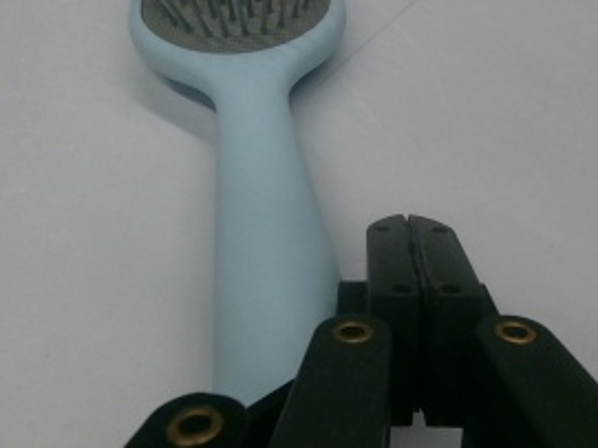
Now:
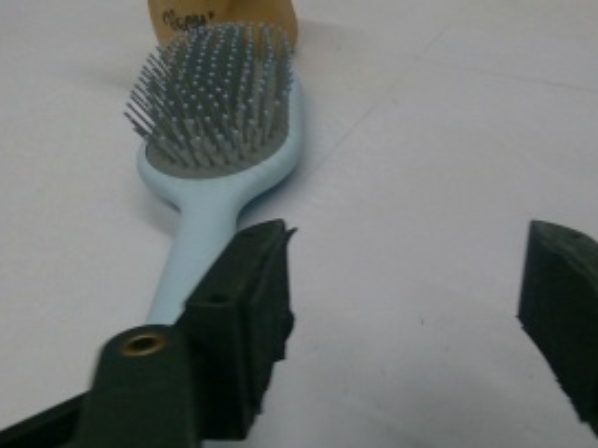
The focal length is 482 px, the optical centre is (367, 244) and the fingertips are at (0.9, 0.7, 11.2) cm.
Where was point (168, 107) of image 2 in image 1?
out of view
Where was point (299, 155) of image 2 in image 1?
[340, 33]
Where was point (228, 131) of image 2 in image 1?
out of view
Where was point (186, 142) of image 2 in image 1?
out of view
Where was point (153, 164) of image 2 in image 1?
[150, 26]
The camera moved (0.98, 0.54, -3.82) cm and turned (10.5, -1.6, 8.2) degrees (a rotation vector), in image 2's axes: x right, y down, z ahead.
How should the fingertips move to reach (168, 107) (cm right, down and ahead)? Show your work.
Match in image 1: out of view, so can't triangulate
Depth ~ 20.0 cm
Right of the camera = (x - centre x) * depth / focal length = (168 - 367) * 20.0 / 482 = -8.3 cm
Down from the camera = (y - centre y) * depth / focal length = (107 - 244) * 20.0 / 482 = -5.7 cm
From the fingertips = (right, down, depth) - fingertips = (-8.3, -5.7, 20.0) - (0.9, 0.7, 11.2) = (-9.2, -6.4, 8.8) cm
Would the fingertips close on that exact spot? no
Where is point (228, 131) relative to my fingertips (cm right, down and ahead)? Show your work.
Match in image 1: out of view, so can't triangulate
Depth ~ 19.2 cm
Right of the camera = (x - centre x) * depth / focal length = (228 - 367) * 19.2 / 482 = -5.5 cm
Down from the camera = (y - centre y) * depth / focal length = (131 - 244) * 19.2 / 482 = -4.5 cm
From the fingertips = (right, down, depth) - fingertips = (-5.5, -4.5, 19.2) - (0.9, 0.7, 11.2) = (-6.4, -5.2, 8.0) cm
Would the fingertips close on that exact spot? no
